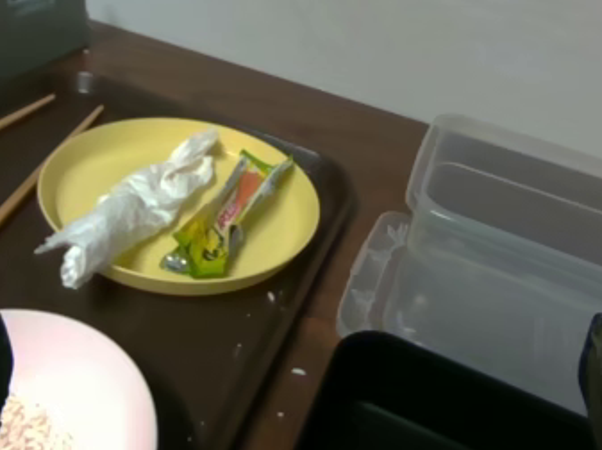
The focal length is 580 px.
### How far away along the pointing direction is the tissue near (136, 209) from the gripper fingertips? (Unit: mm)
240 mm

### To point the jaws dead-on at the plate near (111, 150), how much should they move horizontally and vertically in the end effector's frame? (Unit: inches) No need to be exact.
left by 5 in and down by 4 in

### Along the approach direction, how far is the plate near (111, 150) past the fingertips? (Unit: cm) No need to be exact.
32 cm

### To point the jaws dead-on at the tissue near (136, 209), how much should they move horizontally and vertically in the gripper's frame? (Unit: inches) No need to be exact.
left by 4 in and down by 4 in

